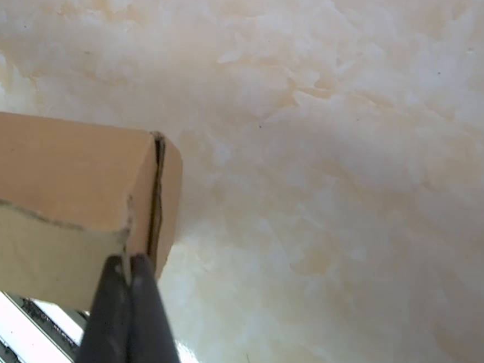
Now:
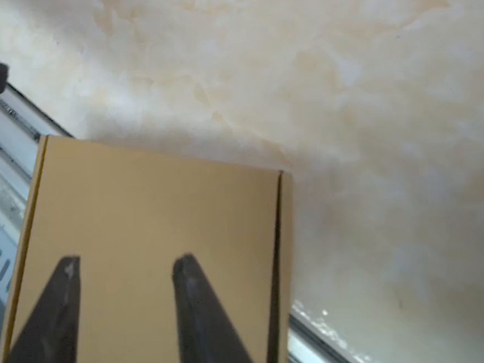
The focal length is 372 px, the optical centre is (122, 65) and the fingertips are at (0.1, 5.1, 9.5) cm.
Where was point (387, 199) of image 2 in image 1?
[244, 270]
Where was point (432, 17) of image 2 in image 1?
[286, 113]
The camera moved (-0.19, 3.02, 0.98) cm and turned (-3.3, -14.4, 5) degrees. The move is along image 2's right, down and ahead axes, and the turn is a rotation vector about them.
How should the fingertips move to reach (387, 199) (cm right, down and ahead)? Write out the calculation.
Same point in image 1: (244, 270)
Lens distortion: small, but non-square pixels can throw off triangulation
Depth ≈ 20.7 cm
Right of the camera ≈ 14.7 cm
Down from the camera ≈ 6.9 cm
Offset = (right, down, depth) - fingertips = (14.7, 6.9, 20.7) - (0.1, 5.1, 9.5) = (14.6, 1.8, 11.2) cm
Between the fingers? no
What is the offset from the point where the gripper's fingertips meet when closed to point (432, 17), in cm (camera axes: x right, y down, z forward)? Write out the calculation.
Same point in image 1: (286, 113)
Lens distortion: small, but non-square pixels can throw off triangulation
Depth ≈ 21.4 cm
Right of the camera ≈ 17.9 cm
Down from the camera ≈ -2.6 cm
Offset = (right, down, depth) - fingertips = (17.9, -2.6, 21.4) - (0.1, 5.1, 9.5) = (17.8, -7.7, 11.9) cm
Between the fingers? no
